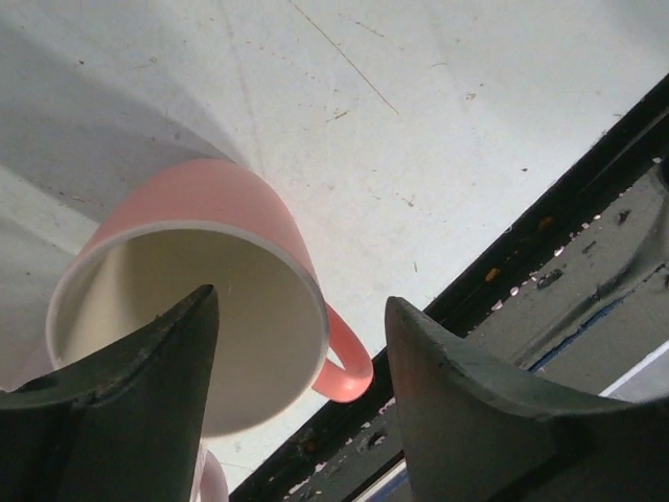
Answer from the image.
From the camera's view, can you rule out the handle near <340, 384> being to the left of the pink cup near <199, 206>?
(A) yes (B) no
A
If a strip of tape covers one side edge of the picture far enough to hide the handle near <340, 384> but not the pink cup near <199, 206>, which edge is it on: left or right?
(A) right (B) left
A
